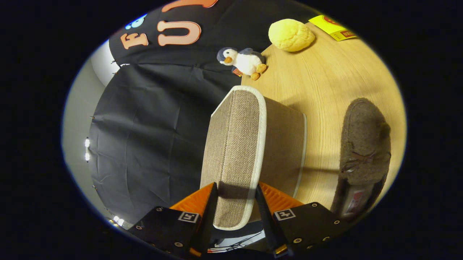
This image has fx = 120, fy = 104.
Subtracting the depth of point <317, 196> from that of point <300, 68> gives 9.3cm.
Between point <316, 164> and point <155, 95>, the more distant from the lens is point <155, 95>.
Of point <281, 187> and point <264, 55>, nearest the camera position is point <281, 187>.
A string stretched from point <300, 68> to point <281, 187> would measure 36.5cm.
